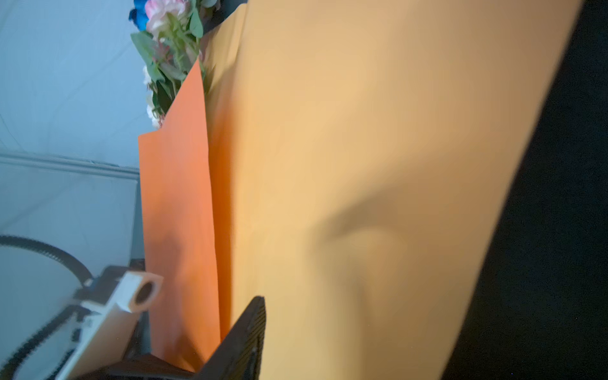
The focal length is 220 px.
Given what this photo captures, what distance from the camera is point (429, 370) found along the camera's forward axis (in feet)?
0.26

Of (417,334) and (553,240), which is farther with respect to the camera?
(417,334)

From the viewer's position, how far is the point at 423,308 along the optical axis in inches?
3.25

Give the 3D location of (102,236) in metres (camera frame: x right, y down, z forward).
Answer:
(-0.621, 0.133, 0.694)

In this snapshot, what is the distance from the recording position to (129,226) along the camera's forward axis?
29.22 inches

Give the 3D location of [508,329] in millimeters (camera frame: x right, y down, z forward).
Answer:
(64, 41, 65)

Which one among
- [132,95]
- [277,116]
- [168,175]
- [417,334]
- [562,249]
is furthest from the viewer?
[132,95]

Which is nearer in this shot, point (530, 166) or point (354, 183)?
point (530, 166)

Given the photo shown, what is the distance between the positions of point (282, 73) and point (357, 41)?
0.220ft

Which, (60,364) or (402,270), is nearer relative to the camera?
(402,270)

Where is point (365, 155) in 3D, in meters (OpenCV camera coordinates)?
(0.031, -0.017, 0.108)

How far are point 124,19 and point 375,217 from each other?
0.54m

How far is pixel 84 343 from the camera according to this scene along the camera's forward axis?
0.18m

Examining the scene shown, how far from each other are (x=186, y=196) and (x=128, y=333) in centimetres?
12.5

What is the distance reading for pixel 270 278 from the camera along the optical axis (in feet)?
0.50

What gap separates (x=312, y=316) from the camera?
124 mm

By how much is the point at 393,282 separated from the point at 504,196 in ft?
0.17

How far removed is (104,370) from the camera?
189 millimetres

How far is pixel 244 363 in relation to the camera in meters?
0.07

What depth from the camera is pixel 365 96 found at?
0.362 feet

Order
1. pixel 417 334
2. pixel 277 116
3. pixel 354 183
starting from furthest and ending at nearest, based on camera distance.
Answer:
pixel 277 116, pixel 354 183, pixel 417 334

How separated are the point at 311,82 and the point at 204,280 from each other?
19.4 cm

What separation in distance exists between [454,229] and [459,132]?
0.04 meters
